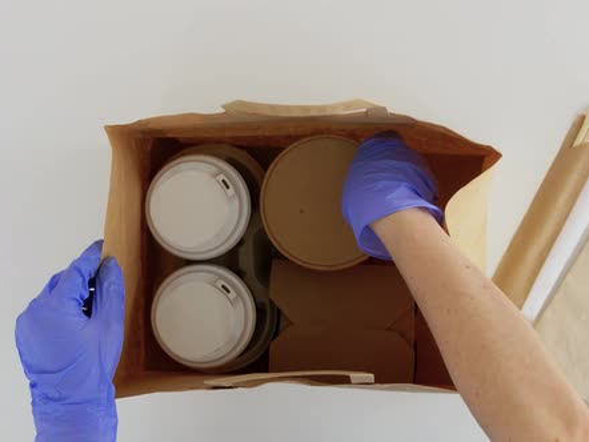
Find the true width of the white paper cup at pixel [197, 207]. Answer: 9.0 cm
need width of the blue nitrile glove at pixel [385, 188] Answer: 9.2 cm
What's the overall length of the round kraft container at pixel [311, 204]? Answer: 11.6 cm
